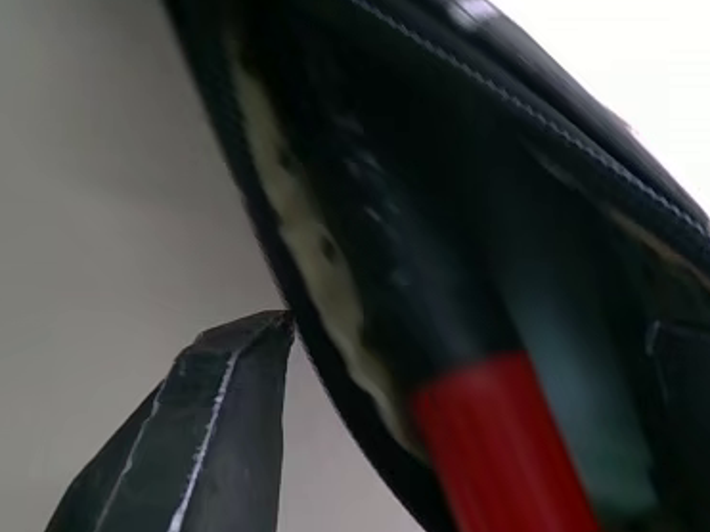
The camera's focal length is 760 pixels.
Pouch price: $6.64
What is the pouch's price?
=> The pouch's price is $6.64.
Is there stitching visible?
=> Yes, a line of stitching runs along the dark edge at the upper right.
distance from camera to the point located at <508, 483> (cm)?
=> About 8.7 cm
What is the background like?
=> A plain, pale grey surface
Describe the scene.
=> A close, slightly blurry view looks into an open dark pouch or bag with stitched edges. Inside is a cylindrical object that is partly black and partly red, next to a pale, wavy-edged strip. A dark, pointed gripper finger with worn, whitish edges reaches in from the lower left against a plain grey background.
